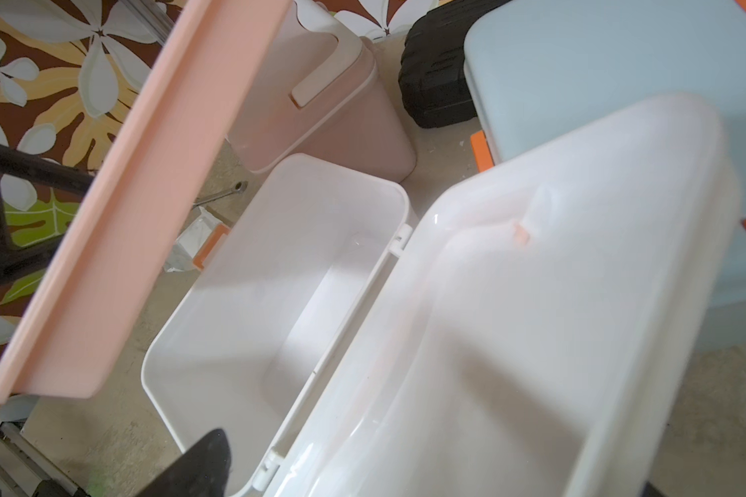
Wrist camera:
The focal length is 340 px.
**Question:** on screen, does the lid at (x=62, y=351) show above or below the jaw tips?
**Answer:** above

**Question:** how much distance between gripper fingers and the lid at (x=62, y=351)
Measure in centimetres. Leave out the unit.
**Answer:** 13.4

